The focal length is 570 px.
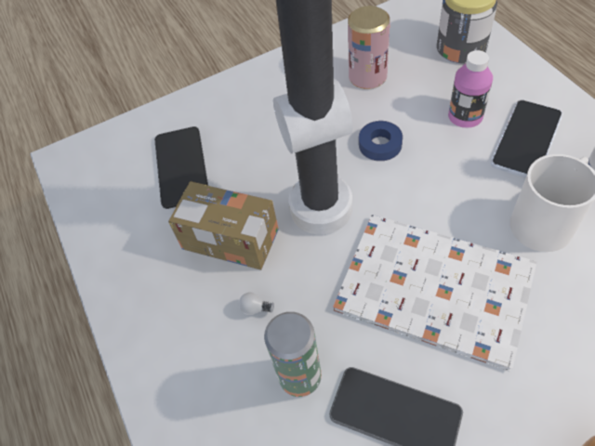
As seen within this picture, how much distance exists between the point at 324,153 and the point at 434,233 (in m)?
0.20

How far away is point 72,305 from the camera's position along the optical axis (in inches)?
62.43

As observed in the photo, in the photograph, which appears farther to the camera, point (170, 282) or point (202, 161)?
point (202, 161)

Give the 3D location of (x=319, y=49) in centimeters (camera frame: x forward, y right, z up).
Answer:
(55.9, 2.2, 17.1)

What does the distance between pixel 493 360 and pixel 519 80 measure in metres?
0.50

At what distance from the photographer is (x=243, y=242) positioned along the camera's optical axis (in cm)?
73.8

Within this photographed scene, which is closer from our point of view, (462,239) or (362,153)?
(462,239)

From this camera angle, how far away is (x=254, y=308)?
732mm

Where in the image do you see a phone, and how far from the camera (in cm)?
[526, 137], 86.7 cm

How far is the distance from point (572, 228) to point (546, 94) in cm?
30.1

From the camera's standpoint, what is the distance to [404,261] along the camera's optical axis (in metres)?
0.76

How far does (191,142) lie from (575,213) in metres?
0.57

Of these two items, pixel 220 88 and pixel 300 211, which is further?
pixel 220 88

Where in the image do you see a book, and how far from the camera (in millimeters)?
(439, 291), 734 millimeters

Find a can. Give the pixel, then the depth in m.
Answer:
(294, 353), 0.576 m

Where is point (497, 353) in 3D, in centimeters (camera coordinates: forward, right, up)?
(68.1, 24.0, -15.7)

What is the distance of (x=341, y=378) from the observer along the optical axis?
0.69m

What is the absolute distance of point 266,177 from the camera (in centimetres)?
88.0

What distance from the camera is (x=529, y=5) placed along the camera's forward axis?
212.6 centimetres

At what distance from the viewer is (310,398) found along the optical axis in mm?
683
